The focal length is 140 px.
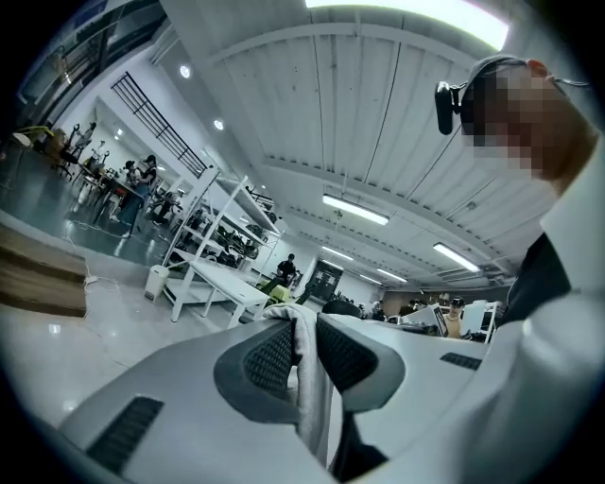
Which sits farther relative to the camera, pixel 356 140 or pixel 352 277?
pixel 352 277

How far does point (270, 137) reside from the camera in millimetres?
2077

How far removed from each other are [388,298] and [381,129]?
5877 mm

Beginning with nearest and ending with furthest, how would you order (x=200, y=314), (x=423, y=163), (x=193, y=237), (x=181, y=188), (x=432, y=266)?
1. (x=423, y=163)
2. (x=200, y=314)
3. (x=432, y=266)
4. (x=193, y=237)
5. (x=181, y=188)

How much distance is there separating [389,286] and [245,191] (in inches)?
234.82

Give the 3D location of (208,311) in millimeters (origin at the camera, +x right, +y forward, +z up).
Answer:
(-1524, 1895, -1093)

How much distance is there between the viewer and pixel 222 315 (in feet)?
6.68

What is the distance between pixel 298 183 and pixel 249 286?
2.41m

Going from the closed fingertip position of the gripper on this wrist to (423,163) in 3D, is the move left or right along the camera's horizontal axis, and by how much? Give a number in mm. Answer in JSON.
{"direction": "right", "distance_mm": 1440}

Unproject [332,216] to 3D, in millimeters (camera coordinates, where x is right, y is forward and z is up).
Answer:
(757, 3794, 705)

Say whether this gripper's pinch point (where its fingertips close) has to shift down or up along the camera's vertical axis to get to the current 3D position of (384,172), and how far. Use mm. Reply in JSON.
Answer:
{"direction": "up", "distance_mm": 1063}

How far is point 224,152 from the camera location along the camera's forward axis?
231.68 inches

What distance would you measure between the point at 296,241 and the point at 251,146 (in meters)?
3.77

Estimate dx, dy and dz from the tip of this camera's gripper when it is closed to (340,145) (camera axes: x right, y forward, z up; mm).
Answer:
(493, 1602, 1403)

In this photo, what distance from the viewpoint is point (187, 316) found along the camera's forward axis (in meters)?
1.46

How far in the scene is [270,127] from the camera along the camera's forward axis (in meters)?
1.86

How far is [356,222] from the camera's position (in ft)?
11.31

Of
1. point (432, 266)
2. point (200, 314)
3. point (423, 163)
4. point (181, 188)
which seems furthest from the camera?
point (181, 188)

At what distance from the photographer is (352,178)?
7.185 feet

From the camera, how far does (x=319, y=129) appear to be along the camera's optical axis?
1.62 meters

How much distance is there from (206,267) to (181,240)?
390.3 cm

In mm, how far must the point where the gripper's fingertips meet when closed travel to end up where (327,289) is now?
5903

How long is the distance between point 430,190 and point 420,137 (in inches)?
32.32

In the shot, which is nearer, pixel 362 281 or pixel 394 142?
pixel 394 142

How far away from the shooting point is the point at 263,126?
188.6cm

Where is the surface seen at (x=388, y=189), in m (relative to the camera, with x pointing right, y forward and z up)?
(1.335, 2.014, 0.854)

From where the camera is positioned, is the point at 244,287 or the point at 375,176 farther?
the point at 375,176
